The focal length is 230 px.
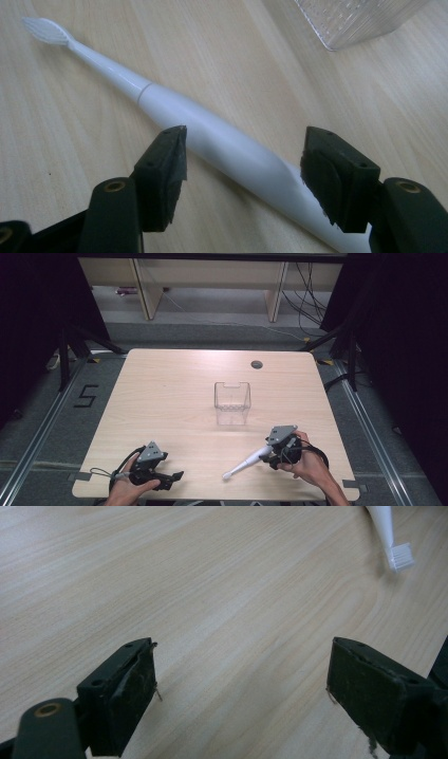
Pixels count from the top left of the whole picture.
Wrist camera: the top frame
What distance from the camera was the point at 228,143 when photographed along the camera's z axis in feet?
0.402

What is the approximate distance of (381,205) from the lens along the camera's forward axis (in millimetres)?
64

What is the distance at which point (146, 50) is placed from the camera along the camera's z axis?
15.5cm

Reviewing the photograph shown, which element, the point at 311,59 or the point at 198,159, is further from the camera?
the point at 311,59

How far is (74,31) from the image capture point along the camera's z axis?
152 millimetres

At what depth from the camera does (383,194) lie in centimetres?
6.4

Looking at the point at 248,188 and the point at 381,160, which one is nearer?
the point at 248,188

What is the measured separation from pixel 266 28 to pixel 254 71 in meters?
0.039

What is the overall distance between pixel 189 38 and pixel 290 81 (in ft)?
0.255

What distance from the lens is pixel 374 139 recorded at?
15.9 centimetres

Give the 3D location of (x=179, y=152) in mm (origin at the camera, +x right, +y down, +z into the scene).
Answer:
(-16, 10, 85)

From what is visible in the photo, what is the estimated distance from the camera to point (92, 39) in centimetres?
15.2

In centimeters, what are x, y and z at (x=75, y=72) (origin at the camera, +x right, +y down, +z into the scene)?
(-9.3, -3.4, 14.4)

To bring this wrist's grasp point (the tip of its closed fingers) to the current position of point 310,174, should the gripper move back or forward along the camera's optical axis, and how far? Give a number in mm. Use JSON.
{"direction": "back", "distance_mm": 23}

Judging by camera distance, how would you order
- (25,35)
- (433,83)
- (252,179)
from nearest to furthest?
(252,179) → (25,35) → (433,83)

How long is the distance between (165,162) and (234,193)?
0.248 feet

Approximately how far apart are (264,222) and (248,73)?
98 mm

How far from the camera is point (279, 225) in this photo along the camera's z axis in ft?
0.436

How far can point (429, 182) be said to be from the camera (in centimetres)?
15.5

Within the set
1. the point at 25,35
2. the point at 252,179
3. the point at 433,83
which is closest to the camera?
the point at 252,179

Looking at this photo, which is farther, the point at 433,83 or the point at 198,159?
the point at 433,83

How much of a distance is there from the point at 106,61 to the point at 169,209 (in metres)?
0.103

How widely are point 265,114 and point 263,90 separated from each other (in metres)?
0.018

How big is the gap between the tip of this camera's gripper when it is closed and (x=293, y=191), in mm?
36

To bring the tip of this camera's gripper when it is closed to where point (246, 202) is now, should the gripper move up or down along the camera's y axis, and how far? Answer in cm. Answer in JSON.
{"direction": "down", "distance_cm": 3.8}

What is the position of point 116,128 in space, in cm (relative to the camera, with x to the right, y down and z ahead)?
(-6.4, 0.1, 13.7)

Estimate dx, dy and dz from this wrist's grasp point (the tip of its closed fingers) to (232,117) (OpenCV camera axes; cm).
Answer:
(-0.3, -1.2, 3.7)
